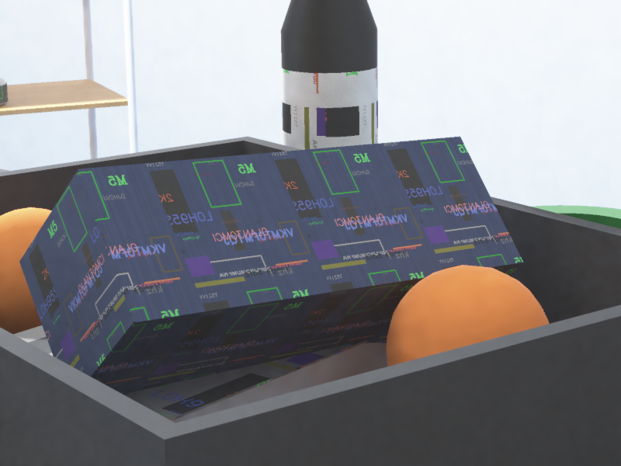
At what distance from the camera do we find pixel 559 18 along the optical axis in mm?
3830

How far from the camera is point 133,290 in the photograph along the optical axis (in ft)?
1.930

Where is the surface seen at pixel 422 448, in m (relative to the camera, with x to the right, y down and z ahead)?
(0.039, 0.074, 0.531)

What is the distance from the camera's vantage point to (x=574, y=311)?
0.729m

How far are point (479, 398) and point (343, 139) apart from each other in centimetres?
41.6

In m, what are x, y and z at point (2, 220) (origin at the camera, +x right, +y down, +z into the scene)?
(-0.156, -0.006, 0.778)

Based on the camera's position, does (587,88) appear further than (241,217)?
Yes

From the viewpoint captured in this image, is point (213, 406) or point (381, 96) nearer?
point (213, 406)

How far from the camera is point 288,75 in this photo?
944 mm

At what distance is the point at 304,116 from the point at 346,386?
44.9 cm

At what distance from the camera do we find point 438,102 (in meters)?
4.003

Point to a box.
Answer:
(251, 255)

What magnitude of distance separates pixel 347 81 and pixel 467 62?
305.9 cm

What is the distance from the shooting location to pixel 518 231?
752 millimetres

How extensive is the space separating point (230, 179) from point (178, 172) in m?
0.023

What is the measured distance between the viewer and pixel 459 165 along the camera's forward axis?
71.4 centimetres

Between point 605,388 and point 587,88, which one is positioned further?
point 587,88

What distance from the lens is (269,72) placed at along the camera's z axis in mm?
4169
